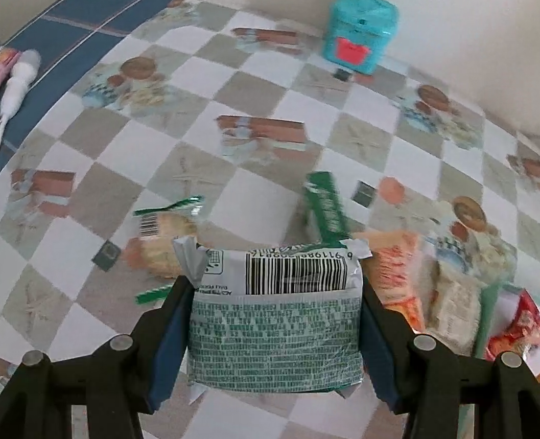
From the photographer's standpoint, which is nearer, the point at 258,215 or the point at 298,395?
the point at 298,395

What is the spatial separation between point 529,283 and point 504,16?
0.337 metres

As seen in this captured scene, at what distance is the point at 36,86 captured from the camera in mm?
309

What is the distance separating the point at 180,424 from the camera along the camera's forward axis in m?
0.197

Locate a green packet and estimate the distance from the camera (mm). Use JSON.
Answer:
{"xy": [274, 342], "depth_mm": 98}

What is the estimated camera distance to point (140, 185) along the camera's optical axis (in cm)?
27.2

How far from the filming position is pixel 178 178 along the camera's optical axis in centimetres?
27.9

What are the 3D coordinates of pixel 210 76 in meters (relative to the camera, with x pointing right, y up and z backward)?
(-0.070, 0.166, -0.336)

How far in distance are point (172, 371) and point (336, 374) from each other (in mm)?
55

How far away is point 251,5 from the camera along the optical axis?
0.406m

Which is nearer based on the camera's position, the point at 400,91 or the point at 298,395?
the point at 298,395

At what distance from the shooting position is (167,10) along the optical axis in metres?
0.387

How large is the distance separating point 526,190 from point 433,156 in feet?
0.561

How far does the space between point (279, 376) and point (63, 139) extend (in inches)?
12.79

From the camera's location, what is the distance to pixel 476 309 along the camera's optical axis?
0.239 metres

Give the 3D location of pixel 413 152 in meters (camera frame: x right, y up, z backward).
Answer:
(0.162, 0.075, -0.323)

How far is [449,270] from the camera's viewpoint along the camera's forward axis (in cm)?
26.4

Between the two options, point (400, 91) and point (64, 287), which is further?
point (400, 91)
